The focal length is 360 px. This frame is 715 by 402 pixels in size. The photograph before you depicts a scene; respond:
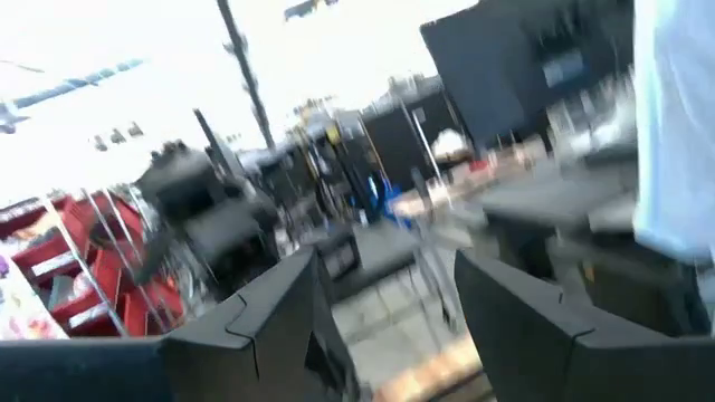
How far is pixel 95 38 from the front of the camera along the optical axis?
3268mm

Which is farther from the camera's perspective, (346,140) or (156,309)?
(156,309)

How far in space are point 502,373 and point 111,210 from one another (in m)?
2.88

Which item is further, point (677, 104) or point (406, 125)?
point (406, 125)

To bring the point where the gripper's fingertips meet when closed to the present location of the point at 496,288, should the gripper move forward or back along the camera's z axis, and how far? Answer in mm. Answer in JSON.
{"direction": "back", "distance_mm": 27}

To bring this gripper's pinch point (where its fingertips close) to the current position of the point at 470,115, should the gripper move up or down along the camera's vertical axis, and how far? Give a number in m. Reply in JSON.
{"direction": "up", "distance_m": 0.237}

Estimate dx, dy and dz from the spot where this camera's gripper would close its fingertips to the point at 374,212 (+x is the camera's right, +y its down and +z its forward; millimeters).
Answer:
(66, 24, 1212)

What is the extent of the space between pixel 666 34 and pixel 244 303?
0.51m

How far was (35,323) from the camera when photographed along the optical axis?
1.84 meters

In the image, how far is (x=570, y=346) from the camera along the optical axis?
0.06 metres

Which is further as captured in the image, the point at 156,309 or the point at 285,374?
the point at 156,309

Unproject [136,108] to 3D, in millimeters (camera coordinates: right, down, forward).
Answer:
(-2065, -878, 3415)

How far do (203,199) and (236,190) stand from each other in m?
0.03

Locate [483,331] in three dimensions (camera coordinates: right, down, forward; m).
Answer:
(0.032, 0.032, 0.088)

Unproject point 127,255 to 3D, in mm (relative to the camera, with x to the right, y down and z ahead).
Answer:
(-1540, 370, 2446)

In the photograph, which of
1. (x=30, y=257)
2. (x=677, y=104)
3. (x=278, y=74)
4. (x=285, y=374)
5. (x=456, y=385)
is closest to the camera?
(x=285, y=374)

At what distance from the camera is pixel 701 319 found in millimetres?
869

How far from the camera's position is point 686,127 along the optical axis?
0.37m

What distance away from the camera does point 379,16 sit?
3682mm

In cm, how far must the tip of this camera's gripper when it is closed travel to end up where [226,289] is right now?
19.7

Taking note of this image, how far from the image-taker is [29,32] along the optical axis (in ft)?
10.35

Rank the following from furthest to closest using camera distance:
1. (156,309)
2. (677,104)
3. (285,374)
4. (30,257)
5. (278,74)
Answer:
(278,74) → (156,309) → (30,257) → (677,104) → (285,374)

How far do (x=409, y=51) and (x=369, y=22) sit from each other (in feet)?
1.66

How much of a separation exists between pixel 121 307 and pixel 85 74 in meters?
2.39

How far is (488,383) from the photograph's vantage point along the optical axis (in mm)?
635

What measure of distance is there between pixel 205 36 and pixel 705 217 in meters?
3.94

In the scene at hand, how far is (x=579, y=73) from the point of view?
3.093ft
